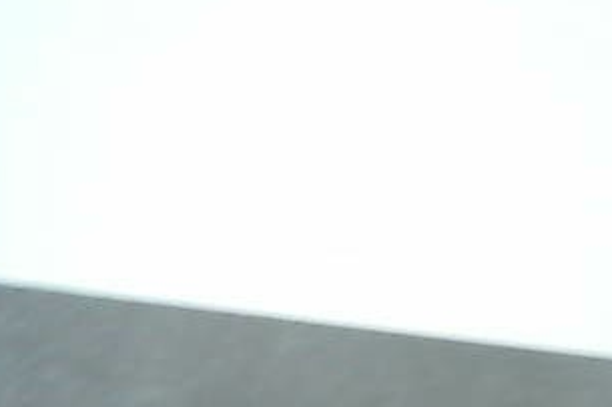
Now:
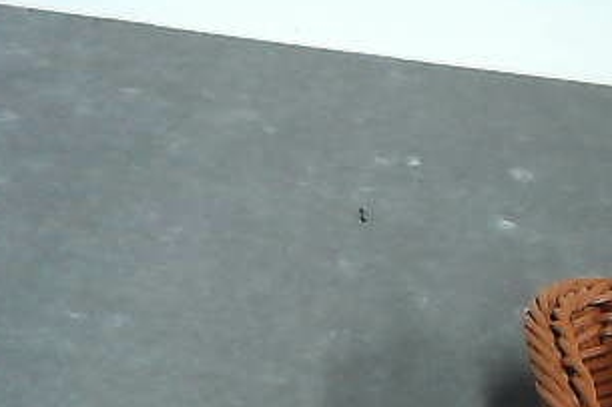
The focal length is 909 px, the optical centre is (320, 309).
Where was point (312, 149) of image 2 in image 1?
out of view
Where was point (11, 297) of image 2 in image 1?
out of view
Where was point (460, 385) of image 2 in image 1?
out of view
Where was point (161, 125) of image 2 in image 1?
out of view
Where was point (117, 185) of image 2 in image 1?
out of view
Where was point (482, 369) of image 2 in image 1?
out of view
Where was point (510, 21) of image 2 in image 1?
[387, 291]
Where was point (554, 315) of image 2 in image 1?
out of view
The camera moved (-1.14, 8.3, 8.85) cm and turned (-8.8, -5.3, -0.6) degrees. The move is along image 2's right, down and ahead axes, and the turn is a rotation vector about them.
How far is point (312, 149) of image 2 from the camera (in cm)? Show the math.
In image 1: out of view, so can't triangulate
Estimated depth ≈ 55.2 cm
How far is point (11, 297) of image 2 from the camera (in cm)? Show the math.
In image 1: out of view, so can't triangulate
Estimated depth ≈ 38.1 cm
